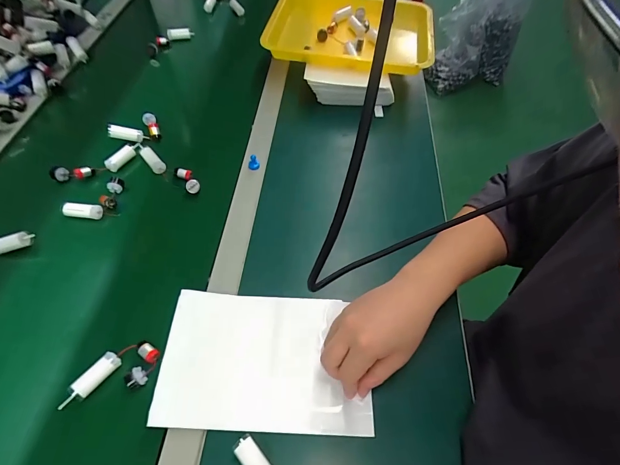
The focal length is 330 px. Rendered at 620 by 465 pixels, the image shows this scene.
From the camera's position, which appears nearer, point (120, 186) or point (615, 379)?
point (615, 379)

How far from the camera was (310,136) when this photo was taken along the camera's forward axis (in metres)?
0.619

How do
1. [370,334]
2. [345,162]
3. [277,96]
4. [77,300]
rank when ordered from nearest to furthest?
[370,334] → [77,300] → [345,162] → [277,96]

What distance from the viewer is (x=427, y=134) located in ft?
2.247

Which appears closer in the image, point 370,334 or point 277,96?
point 370,334

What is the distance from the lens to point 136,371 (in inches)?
14.79

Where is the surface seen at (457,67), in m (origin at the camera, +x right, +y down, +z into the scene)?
(0.884, -0.989, 1.986)

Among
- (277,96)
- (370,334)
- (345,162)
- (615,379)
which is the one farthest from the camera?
(277,96)

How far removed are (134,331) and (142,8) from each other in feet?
3.212

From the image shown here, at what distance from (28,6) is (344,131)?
0.693 m

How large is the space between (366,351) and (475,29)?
2.236 meters

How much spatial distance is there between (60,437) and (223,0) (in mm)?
1046

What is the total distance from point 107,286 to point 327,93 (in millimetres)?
500

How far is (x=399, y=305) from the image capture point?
358mm

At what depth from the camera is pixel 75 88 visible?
78.9cm

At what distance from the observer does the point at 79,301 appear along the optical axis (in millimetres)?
486

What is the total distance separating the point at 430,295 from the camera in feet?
1.207

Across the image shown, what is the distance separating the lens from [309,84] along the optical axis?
0.610 meters

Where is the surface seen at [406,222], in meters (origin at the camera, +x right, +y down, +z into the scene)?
(0.197, -0.020, 0.681)

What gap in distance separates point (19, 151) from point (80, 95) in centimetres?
27.4

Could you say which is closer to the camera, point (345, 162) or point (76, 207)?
point (76, 207)

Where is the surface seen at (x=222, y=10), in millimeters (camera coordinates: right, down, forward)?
(-234, -590, 883)

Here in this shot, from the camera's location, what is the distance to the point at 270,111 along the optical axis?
2.176ft
